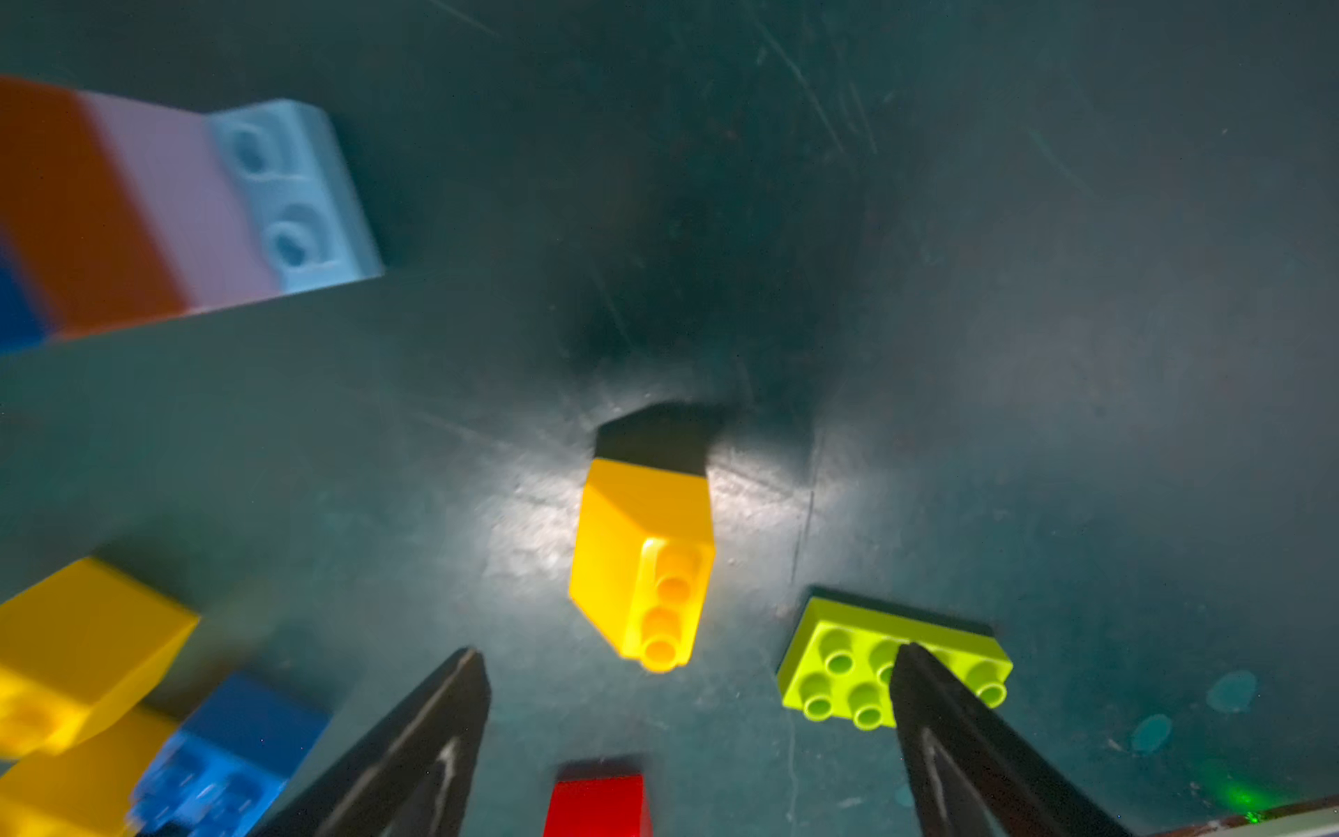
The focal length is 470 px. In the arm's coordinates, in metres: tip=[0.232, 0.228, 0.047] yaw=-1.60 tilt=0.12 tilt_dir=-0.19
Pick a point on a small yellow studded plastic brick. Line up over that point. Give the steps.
Small yellow studded plastic brick: at (644, 566)
Spot straight below the gripper: (676, 652)
Error right in the picture ≈ -0.007 m
Error up in the picture ≈ 0.019 m
Picture right, in the arm's axes = (cos(yaw), sin(yaw)) = (cos(-1.60), sin(-1.60)) = (-0.029, -1.000)
Picture up, in the arm's axes = (-sin(yaw), cos(yaw)) = (1.000, -0.029)
Move = error right × picture right + error up × picture up = -0.007 × (-0.029, -1.000) + 0.019 × (1.000, -0.029) = (0.019, 0.006) m
Target = tip + move = (0.232, 0.228) + (0.019, 0.006) = (0.251, 0.234) m
Distance to move = √(0.019² + 0.006²) = 0.01992 m
Lined up before the move (within 0.02 m)? 0.01992 < 0.02, so yes
